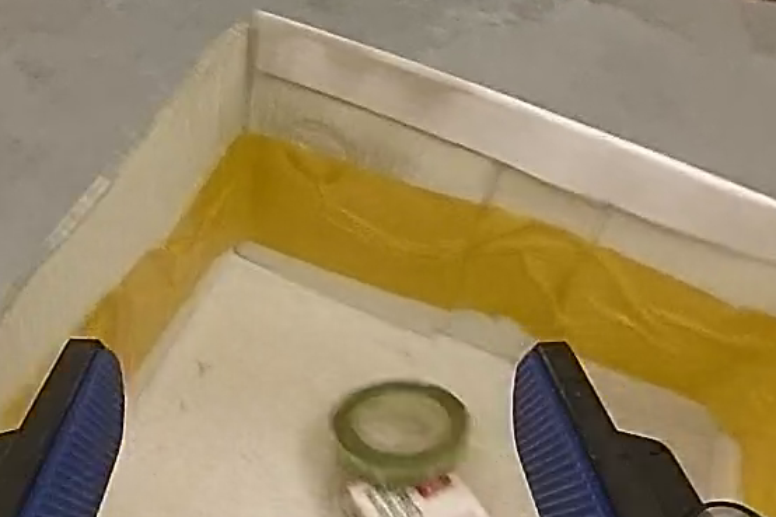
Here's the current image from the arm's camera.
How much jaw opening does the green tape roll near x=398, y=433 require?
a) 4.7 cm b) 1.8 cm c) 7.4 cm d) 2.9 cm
a) 4.7 cm
